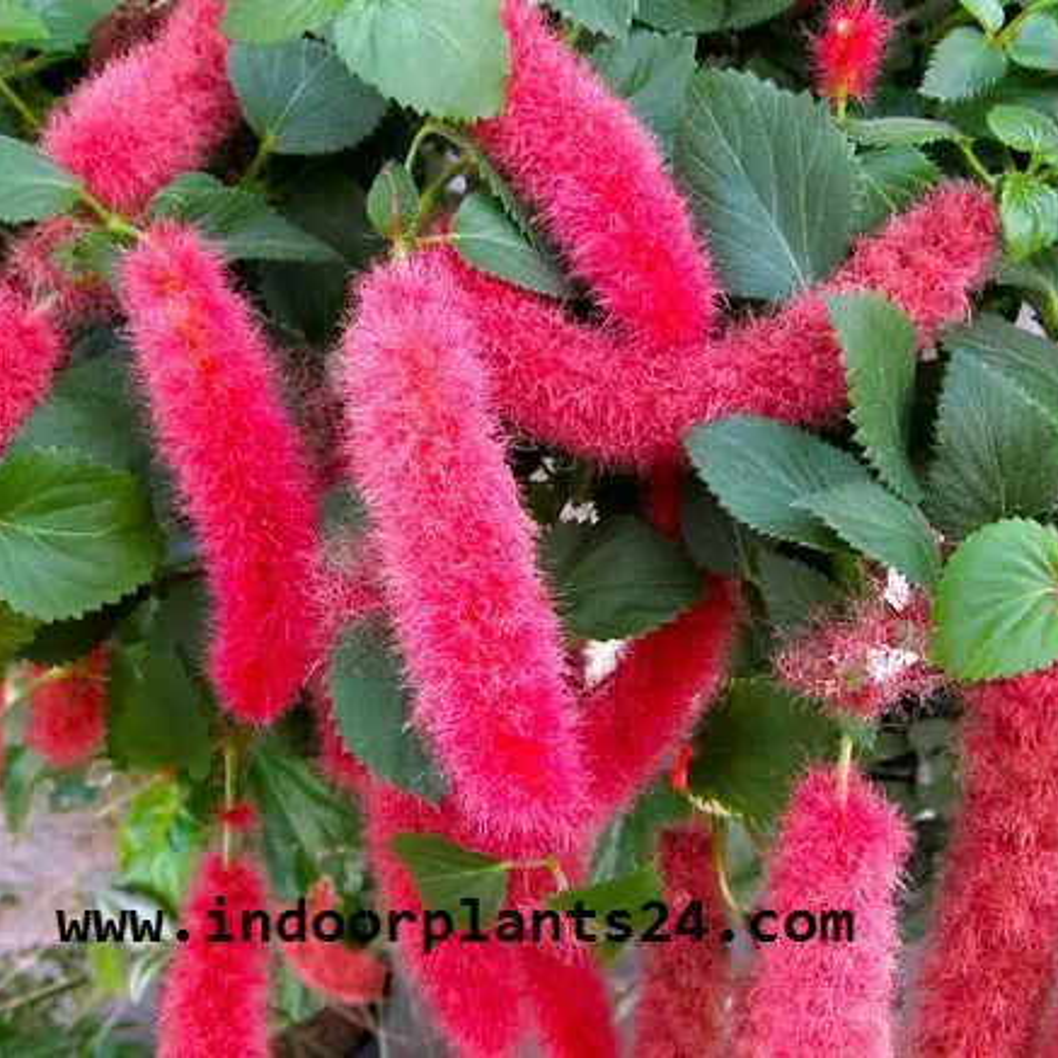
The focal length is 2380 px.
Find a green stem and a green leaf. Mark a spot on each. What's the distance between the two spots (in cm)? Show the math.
Green stem: pixel (1, 88), depth: about 45.9 cm
Green leaf: pixel (766, 182), depth: about 40.2 cm
Difference across the image: about 14.4 cm
Depth difference = 45.9 - 40.2 = 5.7 cm
Total distance = sqrt(difference across the image^2 + depth difference^2) = sqrt(14.4^2 + 5.7^2) = 15.5 cm
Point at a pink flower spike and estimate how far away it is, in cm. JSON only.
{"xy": [228, 468], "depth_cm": 37.3}
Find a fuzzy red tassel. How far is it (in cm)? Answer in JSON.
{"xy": [458, 558], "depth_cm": 34.2}
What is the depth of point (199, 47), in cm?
41.4
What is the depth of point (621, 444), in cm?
37.9
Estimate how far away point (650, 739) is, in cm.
41.1
